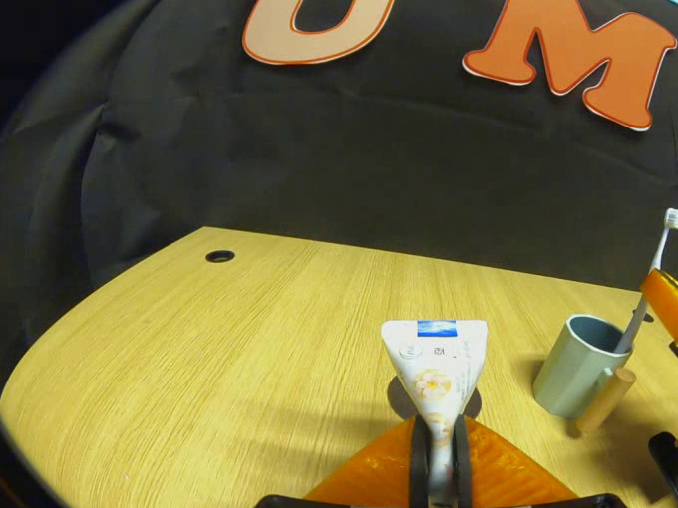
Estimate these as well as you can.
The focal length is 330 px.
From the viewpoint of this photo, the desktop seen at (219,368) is 33 centimetres away.
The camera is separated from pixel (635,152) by 39 centimetres.
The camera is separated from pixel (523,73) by 39 centimetres.
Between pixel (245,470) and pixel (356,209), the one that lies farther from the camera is pixel (356,209).
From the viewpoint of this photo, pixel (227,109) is 55 centimetres away.
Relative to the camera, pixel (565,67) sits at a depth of 36 centimetres.
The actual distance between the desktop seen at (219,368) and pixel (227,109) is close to 52 centimetres.
